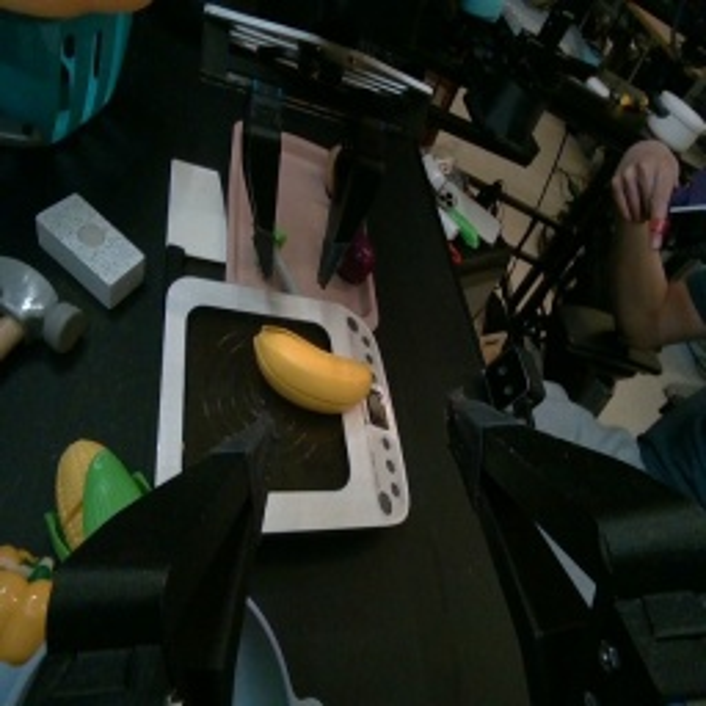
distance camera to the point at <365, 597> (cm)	28.7
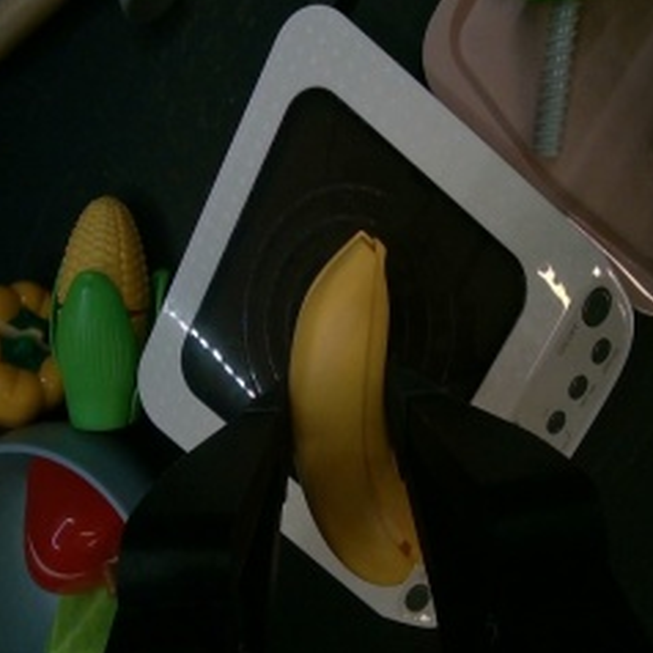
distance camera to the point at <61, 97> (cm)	21.2
